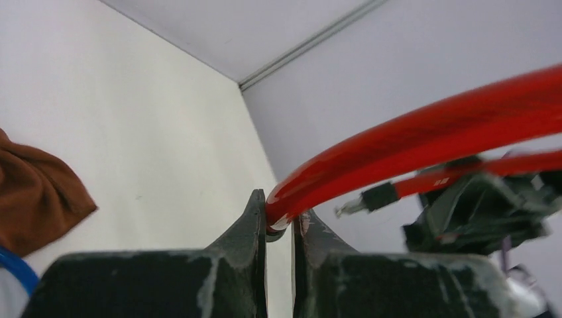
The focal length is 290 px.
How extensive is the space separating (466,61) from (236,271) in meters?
0.933

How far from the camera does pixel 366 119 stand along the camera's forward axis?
86.5 cm

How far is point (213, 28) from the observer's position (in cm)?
74.0

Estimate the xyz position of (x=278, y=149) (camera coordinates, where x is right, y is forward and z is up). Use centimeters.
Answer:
(-2.4, 96.9, 3.6)

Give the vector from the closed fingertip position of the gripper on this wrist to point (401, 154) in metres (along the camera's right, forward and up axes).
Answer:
(0.030, -0.079, 0.020)

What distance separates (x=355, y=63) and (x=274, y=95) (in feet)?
0.934

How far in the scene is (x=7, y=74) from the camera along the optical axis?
1.061ft

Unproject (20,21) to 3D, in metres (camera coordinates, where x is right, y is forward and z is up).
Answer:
(-0.341, 0.366, 0.179)

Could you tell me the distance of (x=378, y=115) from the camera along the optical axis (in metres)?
0.853

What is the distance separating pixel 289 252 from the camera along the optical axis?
7.3 centimetres

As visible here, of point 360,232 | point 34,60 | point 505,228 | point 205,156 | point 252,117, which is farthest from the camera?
point 252,117

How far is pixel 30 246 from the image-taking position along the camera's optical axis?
26.6 cm

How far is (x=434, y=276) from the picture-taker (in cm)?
3.3

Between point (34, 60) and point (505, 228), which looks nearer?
point (505, 228)

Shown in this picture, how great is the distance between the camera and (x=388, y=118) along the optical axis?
84.3 centimetres

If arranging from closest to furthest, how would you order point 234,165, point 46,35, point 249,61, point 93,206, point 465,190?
point 465,190
point 93,206
point 46,35
point 234,165
point 249,61

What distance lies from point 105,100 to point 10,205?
0.219m

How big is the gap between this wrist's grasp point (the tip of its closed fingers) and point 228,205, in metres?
0.469

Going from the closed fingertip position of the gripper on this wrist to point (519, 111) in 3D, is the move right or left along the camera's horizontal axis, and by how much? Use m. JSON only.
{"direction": "right", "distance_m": 0.051}

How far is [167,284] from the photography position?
0.032 m

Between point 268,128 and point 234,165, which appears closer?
point 234,165

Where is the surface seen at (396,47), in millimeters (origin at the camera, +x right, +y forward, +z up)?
(331, 848, 336)

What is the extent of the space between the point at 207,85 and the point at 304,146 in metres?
0.356

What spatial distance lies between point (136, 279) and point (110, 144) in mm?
437

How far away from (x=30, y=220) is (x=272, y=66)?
2.725ft

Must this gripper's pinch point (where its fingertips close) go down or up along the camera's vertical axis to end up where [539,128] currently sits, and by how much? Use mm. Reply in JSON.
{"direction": "up", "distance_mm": 25}

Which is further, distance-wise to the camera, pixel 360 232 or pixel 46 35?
pixel 360 232
